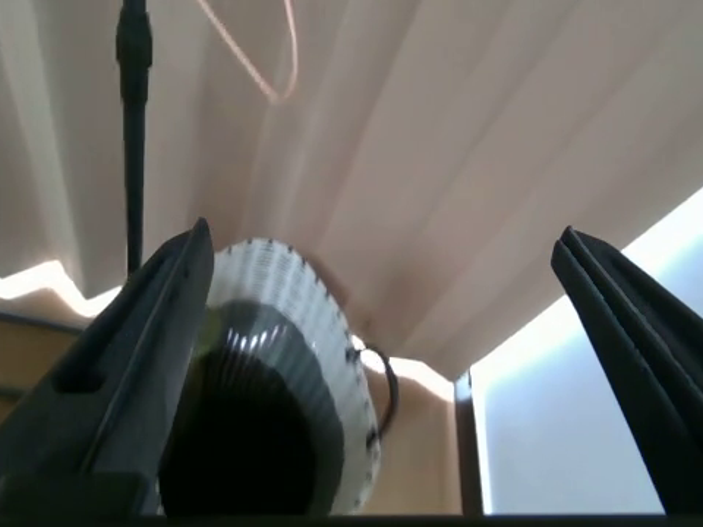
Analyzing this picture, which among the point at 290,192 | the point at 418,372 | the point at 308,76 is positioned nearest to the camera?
the point at 308,76

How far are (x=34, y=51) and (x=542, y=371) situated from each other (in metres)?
1.060

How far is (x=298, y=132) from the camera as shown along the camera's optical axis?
786mm

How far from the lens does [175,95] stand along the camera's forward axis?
723 millimetres

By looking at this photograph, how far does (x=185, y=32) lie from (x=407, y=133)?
35.5 centimetres

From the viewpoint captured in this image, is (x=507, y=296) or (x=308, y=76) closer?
(x=308, y=76)

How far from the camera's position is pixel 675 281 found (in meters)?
0.774

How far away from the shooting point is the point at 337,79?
708mm

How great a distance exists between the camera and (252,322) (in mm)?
919

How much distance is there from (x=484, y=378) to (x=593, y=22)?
848 mm

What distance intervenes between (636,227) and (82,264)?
111.8cm

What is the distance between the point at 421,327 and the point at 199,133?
72.3cm

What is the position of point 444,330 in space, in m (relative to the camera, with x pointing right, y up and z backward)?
(0.237, -0.170, -1.213)

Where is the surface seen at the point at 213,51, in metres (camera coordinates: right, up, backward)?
(-0.195, 0.298, -0.666)

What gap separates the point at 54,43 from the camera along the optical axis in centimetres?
65.4

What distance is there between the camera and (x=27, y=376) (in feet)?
3.046

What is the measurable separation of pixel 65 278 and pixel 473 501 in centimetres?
106.3

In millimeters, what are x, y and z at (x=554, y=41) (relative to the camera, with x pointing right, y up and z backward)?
(270, 295, -627)

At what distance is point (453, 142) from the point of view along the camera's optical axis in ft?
2.498

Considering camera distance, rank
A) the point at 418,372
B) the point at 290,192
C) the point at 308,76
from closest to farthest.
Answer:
the point at 308,76 < the point at 290,192 < the point at 418,372

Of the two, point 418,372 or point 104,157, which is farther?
point 418,372

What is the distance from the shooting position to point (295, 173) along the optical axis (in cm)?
85.8

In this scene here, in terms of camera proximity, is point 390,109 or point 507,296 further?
point 507,296
